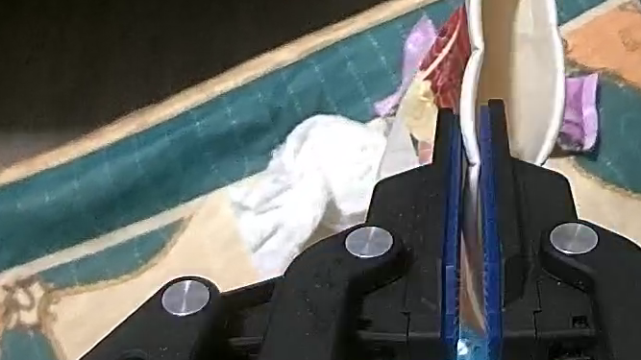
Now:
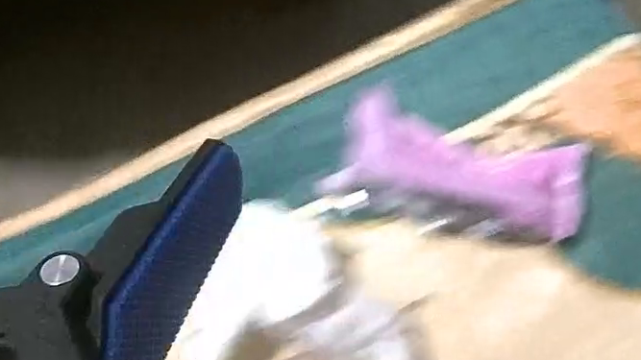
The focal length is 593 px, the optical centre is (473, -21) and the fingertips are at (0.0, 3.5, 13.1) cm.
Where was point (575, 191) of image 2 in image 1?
[594, 109]
